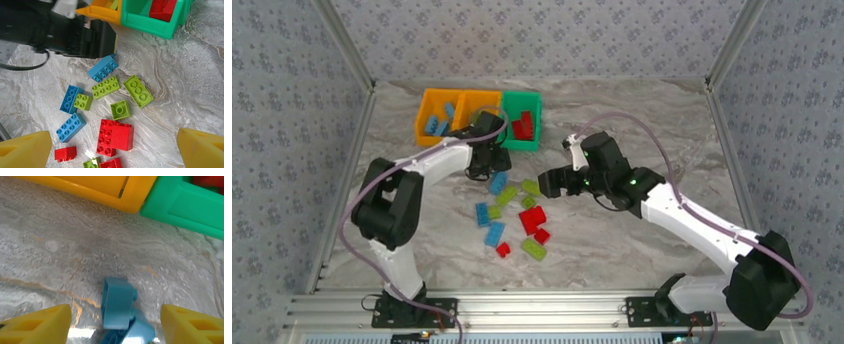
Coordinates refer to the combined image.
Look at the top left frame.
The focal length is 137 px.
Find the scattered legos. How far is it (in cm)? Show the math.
Pixel: (105, 87)
Endpoints: (92, 94), (117, 81)
Apparent size = sqrt((117 - 92)**2 + (94 - 81)**2) = 28 px
True size ~ 6.2 cm
Depth = focal length * true size / apparent size = 137 * 6.2 / 28 = 30.3 cm
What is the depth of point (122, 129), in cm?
23.7
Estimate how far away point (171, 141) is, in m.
0.228
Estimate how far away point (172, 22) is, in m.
0.238
